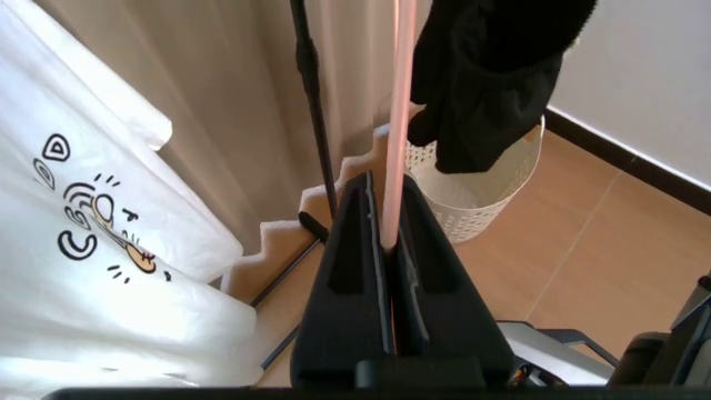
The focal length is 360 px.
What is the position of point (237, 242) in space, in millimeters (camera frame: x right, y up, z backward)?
(-293, -108, -888)

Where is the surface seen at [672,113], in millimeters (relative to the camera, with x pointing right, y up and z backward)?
(975, 262, -1113)

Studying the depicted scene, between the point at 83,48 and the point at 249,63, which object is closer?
the point at 83,48

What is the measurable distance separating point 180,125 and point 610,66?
127.3 cm

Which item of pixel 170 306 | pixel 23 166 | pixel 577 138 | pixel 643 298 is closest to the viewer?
pixel 23 166

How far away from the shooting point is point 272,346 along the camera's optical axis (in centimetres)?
108.7

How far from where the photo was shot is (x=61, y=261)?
343mm

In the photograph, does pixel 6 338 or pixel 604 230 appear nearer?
pixel 6 338

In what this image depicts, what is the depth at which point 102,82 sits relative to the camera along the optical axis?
0.486 m

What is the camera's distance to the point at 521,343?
0.834 m

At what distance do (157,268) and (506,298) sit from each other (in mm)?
1018

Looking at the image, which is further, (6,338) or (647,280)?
(647,280)

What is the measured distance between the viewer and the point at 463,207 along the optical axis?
1.310 meters

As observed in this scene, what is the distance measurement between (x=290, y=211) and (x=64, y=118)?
2.854ft

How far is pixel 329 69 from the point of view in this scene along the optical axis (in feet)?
3.071

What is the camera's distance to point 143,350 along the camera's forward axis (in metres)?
0.394

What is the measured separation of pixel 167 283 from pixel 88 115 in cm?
24.0

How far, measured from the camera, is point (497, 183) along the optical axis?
1265mm

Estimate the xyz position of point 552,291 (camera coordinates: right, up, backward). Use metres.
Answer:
(0.623, -0.295, -1.142)

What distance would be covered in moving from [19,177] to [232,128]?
54.8 centimetres

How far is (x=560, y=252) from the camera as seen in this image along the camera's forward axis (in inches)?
47.47

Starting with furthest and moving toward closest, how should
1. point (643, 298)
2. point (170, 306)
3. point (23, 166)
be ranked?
point (643, 298) > point (170, 306) > point (23, 166)

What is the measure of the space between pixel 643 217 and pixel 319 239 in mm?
1122
